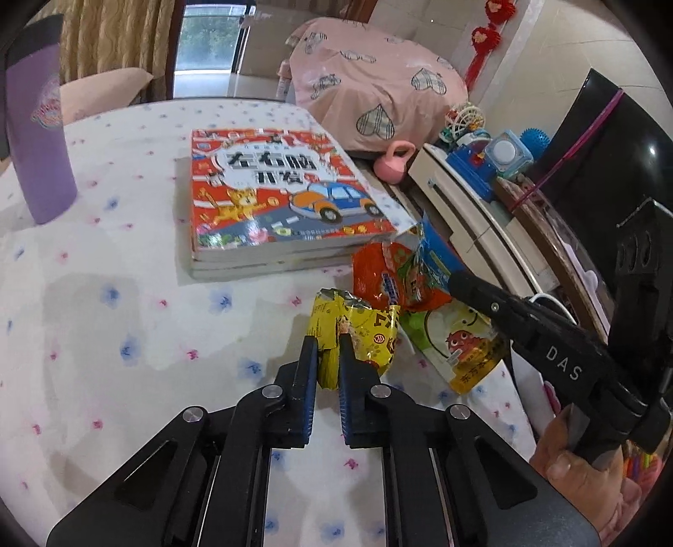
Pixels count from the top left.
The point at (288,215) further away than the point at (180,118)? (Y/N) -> N
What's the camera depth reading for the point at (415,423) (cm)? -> 6.1 centimetres
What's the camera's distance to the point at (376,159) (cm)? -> 132.7 centimetres
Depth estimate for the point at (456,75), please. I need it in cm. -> 100.7 centimetres
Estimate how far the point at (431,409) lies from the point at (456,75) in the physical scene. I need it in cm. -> 168.9 centimetres
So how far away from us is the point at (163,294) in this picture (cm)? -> 14.6 centimetres
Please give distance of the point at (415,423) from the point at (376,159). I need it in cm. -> 146.7 centimetres
